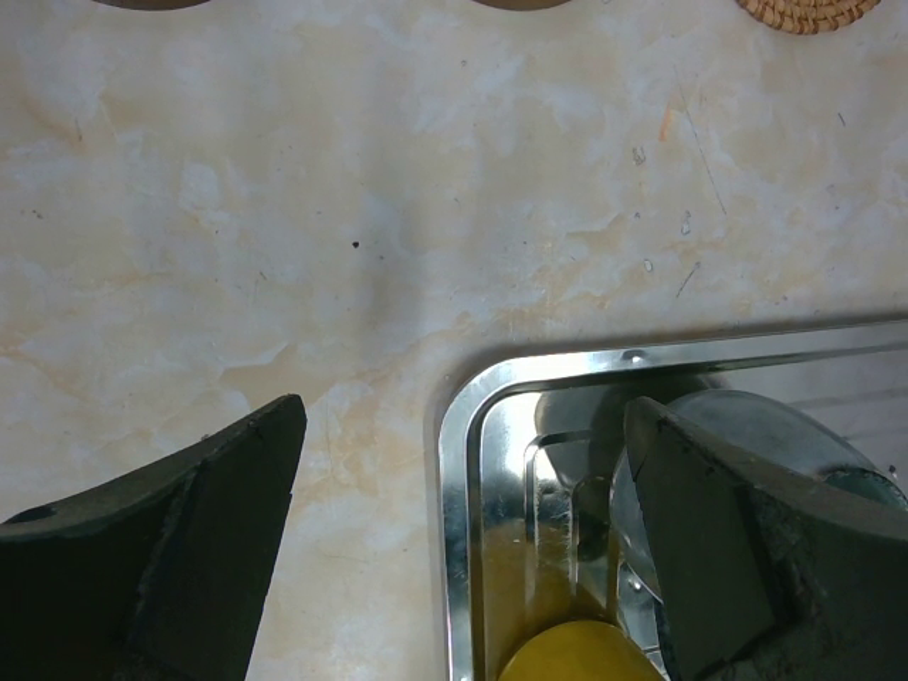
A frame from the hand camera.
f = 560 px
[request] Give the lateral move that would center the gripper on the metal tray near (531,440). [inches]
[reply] Around 1.2 in right.
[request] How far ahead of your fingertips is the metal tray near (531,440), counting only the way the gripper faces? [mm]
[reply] 45 mm forward.
